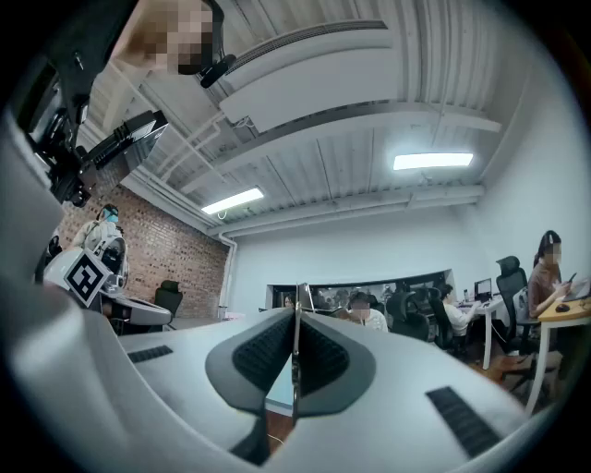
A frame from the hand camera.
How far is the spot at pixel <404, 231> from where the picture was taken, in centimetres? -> Depth: 211.0 centimetres.
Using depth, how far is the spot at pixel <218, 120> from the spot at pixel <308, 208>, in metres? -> roughly 1.656 metres
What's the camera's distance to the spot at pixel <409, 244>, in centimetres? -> Approximately 200.2 centimetres.
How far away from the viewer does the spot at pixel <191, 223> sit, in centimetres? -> That's 242.5 centimetres.
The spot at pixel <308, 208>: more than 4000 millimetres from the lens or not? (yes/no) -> No
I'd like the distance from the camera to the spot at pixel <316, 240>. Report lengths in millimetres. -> The depth is 2656 millimetres.
